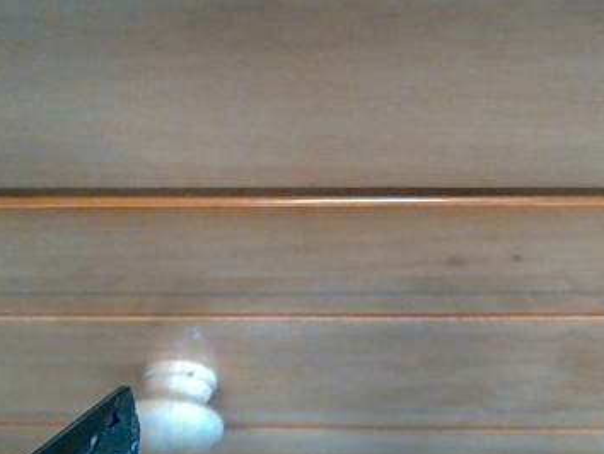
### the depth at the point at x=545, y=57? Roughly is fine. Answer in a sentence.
It's about 86 mm away.

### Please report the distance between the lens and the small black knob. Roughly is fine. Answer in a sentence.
I'd need a view that shows the small black knob, and this one doesn't.

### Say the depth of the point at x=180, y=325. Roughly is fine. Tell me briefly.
Roughly 152 mm.

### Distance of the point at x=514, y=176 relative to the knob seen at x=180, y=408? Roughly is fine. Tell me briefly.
Around 99 mm, point to point.

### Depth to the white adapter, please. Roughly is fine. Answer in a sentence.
I can't answer that: there isn't a white adapter in the photo.

